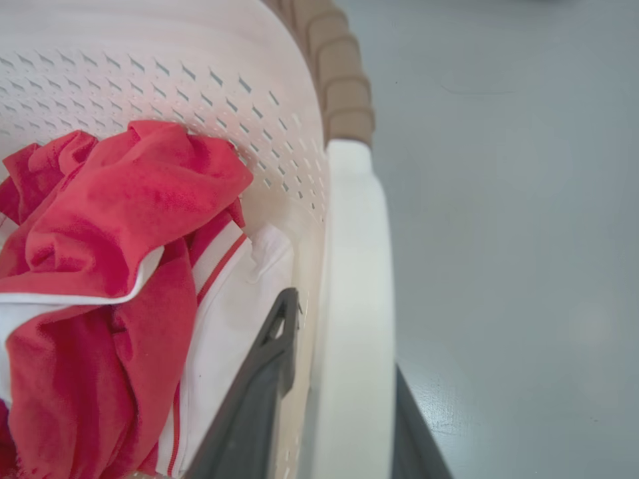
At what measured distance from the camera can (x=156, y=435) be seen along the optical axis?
0.456ft

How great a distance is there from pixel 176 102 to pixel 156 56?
0.071 ft

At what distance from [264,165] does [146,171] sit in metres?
0.05

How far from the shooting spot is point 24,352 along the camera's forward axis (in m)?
0.11

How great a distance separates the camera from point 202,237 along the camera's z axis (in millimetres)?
145

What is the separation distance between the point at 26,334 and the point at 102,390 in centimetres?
3.6

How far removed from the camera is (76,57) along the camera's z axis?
0.425 ft

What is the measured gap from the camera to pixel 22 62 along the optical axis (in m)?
0.14

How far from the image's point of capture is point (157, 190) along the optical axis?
0.12 m

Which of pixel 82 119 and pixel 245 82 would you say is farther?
pixel 82 119

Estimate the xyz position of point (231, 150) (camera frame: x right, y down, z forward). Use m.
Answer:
(-0.040, -0.040, 0.147)

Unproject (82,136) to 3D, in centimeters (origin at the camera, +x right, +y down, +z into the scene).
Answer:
(-12.9, -5.6, 17.1)

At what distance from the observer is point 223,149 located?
143mm

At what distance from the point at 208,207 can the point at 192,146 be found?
37mm

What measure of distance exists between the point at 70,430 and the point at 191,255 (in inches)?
3.16

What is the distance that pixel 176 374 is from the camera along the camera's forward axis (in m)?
0.14

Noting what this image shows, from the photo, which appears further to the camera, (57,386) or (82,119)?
(82,119)

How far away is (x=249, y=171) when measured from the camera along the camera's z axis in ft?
0.47

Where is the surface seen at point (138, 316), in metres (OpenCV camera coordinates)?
(-0.071, 0.030, 0.125)

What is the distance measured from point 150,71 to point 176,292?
0.09 m
